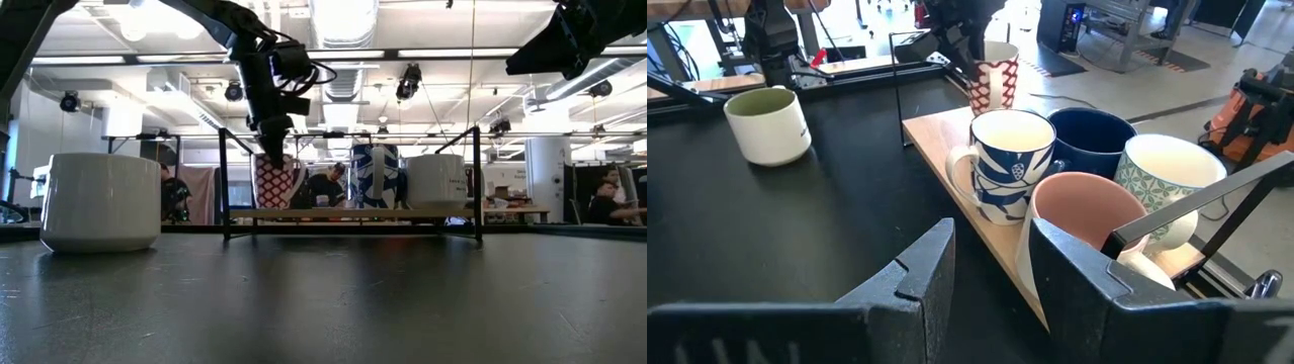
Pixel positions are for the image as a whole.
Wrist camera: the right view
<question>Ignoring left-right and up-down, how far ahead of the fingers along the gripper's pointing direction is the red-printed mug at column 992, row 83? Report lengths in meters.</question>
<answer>0.379 m</answer>
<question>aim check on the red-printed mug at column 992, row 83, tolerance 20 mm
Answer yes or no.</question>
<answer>no</answer>
